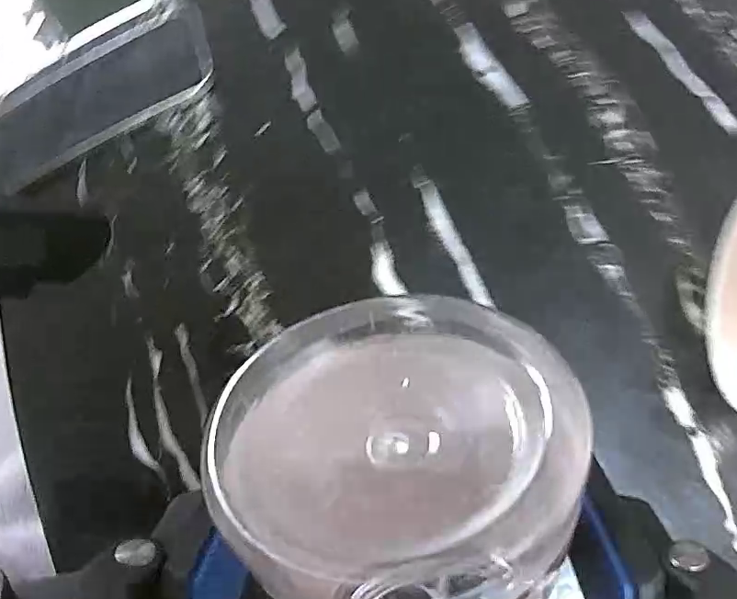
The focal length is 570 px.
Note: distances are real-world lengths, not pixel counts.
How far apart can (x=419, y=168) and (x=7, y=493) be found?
1.856 ft

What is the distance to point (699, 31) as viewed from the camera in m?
0.252

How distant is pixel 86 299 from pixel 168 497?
0.100 metres

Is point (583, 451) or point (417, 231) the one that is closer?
point (583, 451)

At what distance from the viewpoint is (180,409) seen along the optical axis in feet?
0.723

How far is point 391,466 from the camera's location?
3.08 inches

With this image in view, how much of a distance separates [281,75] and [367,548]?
0.251 m

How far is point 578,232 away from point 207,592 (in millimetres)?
198

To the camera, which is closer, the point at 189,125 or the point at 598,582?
the point at 598,582

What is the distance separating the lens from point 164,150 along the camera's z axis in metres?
0.263

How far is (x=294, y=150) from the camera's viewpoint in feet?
0.829

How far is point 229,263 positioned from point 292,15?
15.0 centimetres

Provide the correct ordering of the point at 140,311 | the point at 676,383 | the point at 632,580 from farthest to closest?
1. the point at 140,311
2. the point at 676,383
3. the point at 632,580

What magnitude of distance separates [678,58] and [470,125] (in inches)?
5.00

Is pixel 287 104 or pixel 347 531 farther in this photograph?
pixel 287 104

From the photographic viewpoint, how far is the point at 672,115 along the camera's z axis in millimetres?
237

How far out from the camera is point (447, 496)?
74mm

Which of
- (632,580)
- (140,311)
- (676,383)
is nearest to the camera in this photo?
(632,580)

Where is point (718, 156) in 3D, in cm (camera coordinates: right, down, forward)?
(16.6, -6.9, 22.7)

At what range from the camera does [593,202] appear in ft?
0.744

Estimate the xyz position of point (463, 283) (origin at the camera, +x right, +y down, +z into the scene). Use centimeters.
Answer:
(3.8, -0.6, 22.2)

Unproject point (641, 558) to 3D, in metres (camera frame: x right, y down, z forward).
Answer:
(0.042, 0.041, 0.075)

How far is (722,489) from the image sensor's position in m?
0.182
